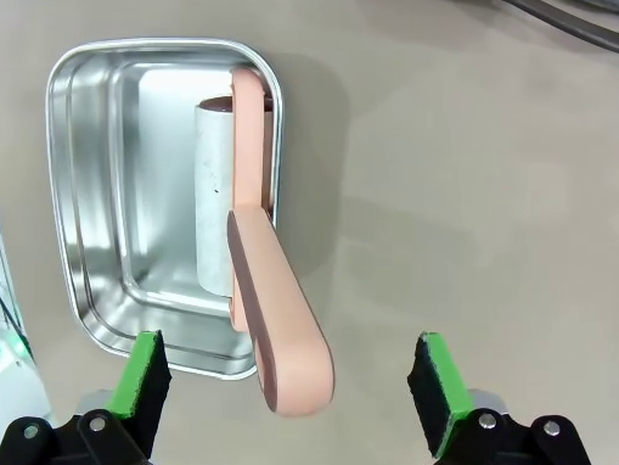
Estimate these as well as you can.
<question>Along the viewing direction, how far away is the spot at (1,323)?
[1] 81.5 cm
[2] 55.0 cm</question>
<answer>2</answer>
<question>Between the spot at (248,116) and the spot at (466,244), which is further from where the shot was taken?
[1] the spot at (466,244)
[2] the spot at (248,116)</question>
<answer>1</answer>
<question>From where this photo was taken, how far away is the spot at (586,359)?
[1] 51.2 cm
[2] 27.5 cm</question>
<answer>2</answer>
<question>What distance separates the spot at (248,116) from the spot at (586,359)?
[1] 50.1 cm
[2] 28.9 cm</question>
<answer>2</answer>
